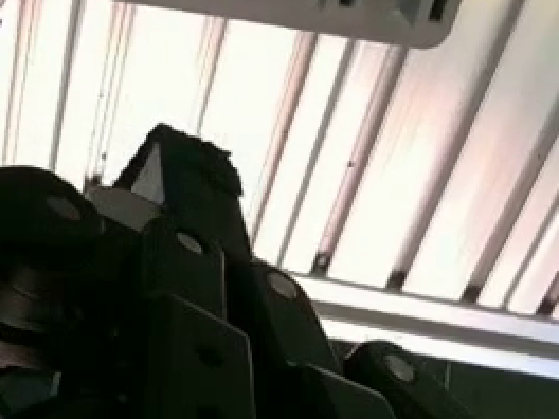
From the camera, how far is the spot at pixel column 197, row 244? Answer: 13.0 cm
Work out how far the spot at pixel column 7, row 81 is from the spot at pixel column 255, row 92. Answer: 11.1 cm
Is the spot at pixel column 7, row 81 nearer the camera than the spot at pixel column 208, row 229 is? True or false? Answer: False
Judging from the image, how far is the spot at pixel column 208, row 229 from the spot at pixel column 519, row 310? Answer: 34.4 cm
